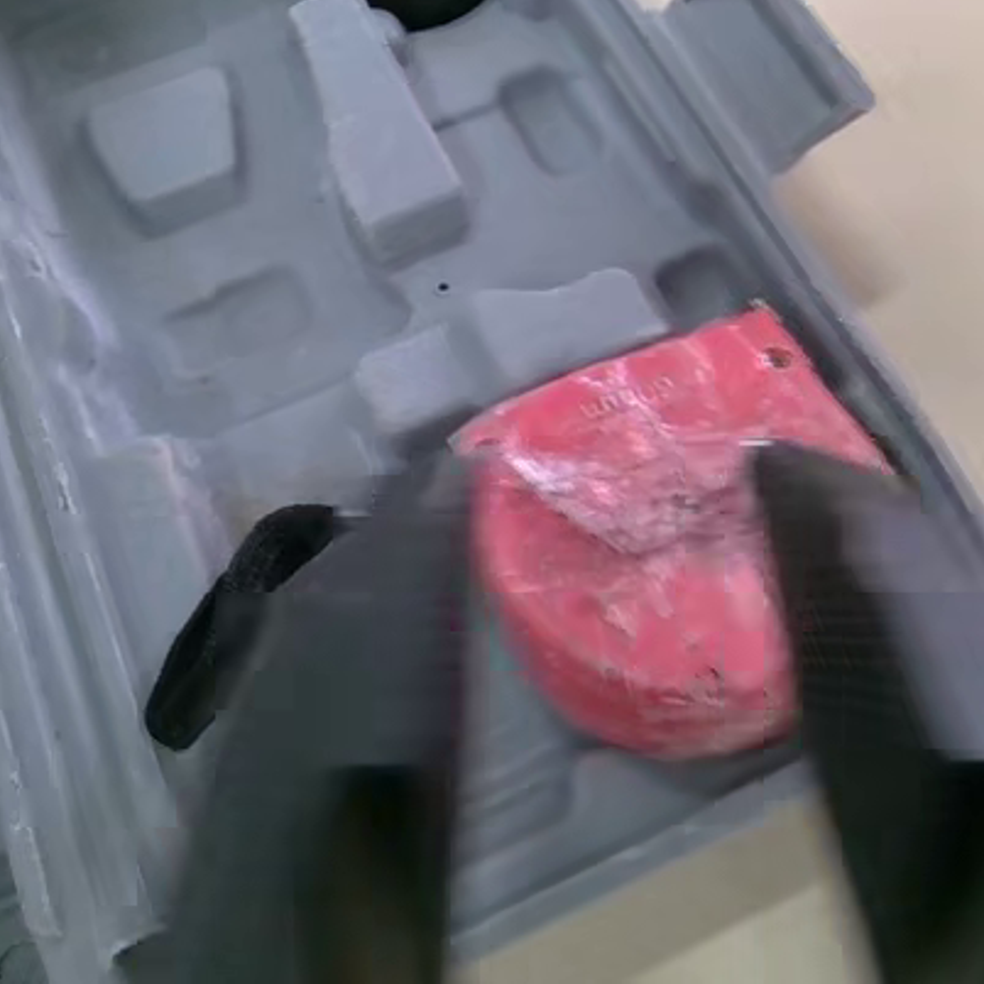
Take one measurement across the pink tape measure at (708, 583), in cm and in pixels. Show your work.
Real size: about 5.7 cm
Edges: (624, 353), (765, 737)
Size in the image = sqrt((765 - 624)^2 + (737 - 353)^2) = 409 px
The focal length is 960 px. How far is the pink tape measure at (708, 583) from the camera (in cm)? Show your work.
Depth = focal length * real size / size in the image = 960 * 5.7 / 409 = 13.4 cm
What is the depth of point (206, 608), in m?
0.131
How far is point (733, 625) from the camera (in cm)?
12.0
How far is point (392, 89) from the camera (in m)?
0.168
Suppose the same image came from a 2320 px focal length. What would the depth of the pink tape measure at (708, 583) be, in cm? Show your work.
Depth = focal length * real size / size in the image = 2320 * 5.7 / 409 = 32.3 cm
